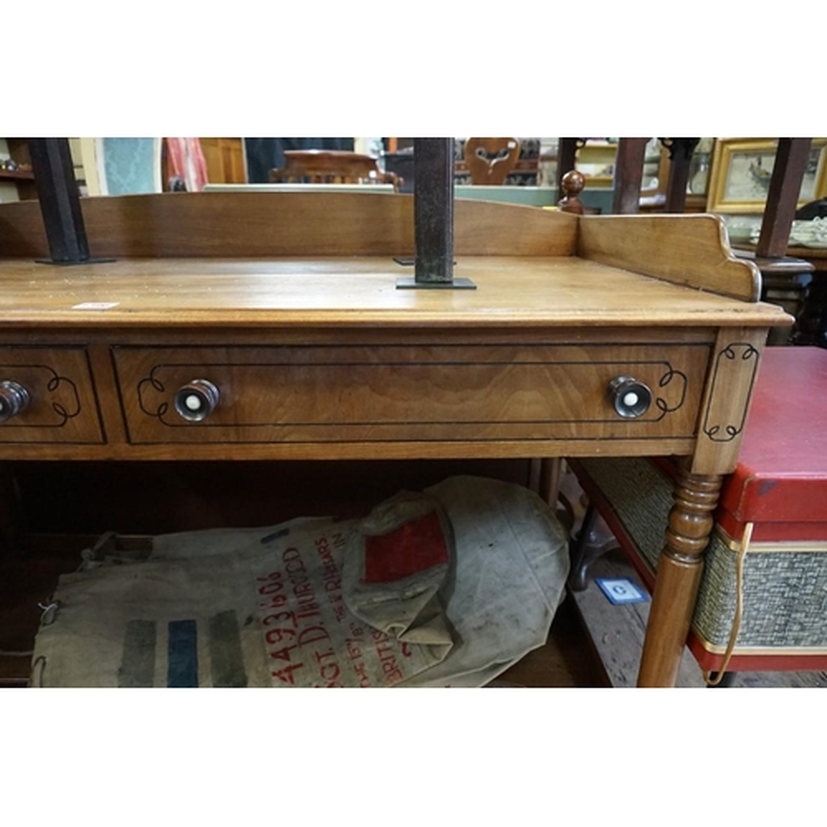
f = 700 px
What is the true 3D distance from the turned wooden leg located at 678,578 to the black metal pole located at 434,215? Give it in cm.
They're about 41.1 cm apart.
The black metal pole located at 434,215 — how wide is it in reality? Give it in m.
Approximately 0.036 m.
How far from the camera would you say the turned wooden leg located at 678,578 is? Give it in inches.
Close to 25.5 in.
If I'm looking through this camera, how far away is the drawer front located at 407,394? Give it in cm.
Around 58.9 cm.
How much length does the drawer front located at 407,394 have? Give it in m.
It comes to about 0.486 m.
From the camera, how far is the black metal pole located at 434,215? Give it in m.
Somewhere near 0.666 m.
